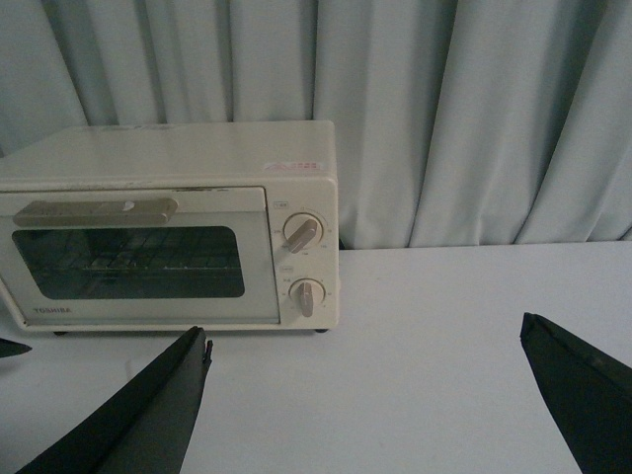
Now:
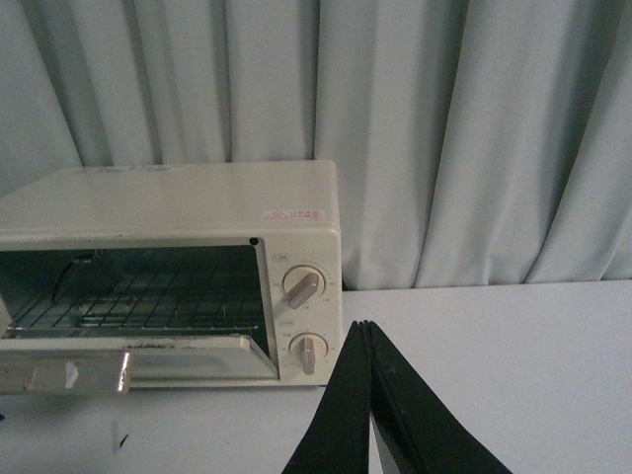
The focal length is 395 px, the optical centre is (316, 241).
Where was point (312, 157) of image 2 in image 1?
[311, 118]
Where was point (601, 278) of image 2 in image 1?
[587, 240]
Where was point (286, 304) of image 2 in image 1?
[287, 250]
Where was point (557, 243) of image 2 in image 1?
[546, 204]
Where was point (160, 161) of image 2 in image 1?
[164, 121]
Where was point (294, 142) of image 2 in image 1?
[294, 103]
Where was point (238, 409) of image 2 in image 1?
[241, 351]
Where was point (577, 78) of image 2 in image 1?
[569, 40]
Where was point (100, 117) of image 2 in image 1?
[105, 76]
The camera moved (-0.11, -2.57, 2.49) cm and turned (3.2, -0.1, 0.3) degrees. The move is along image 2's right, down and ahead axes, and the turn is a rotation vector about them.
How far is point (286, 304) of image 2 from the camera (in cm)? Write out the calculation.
Same point in image 1: (287, 250)
Lens distortion: small
Corrected for the turn = (287, 250) rotated by (-3.2, 0.1, -0.3) degrees = (288, 272)
Parallax in y = 272 - 304 = -32 px
Pixels from centre = 272 - 241 = 31 px
Depth = (focal length * move down - pixels from centre * move ahead) / parallax = (395 * (-2.57) - 31 * 2.49) / (-32) = (-1015.15 - 77.19) / (-32) = -1092.34 / (-32) = 34.1 cm
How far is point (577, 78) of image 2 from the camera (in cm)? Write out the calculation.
Same point in image 1: (569, 40)
Lens distortion: small
Corrected for the turn = (569, 40) rotated by (-3.2, 0.1, -0.3) degrees = (562, 66)
Parallax in x = 562 - 577 = -15 px
Pixels from centre = 562 - 316 = 246 px
Depth = (focal length * move right - pixels from centre * move ahead) / parallax = (395 * (-0.11) - 246 * 2.49) / (-15) = (-43.45 - 612.54) / (-15) = -655.99 / (-15) = 43.7 cm
